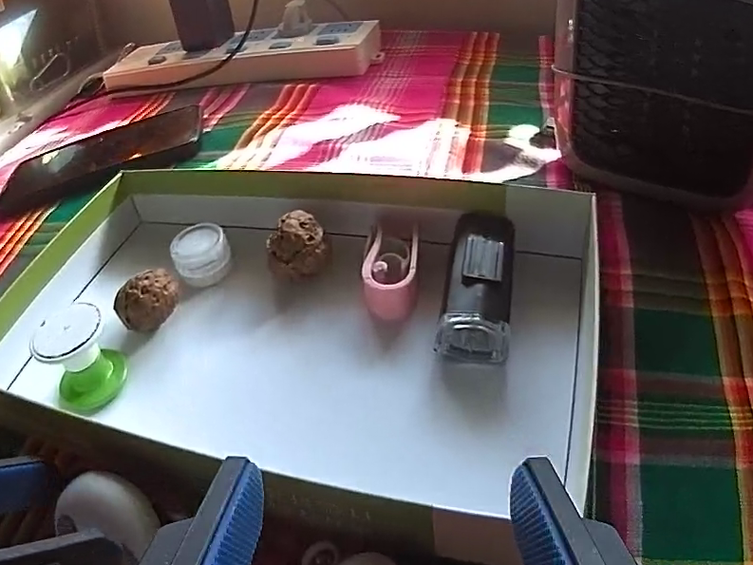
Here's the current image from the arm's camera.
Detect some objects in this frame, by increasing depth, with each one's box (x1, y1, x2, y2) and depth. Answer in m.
1. green suction cup: [59, 350, 127, 414], 0.216 m
2. walnut: [114, 269, 180, 333], 0.232 m
3. walnut: [267, 210, 330, 280], 0.239 m
4. small clear container: [170, 223, 232, 289], 0.253 m
5. white power strip: [104, 21, 381, 91], 0.417 m

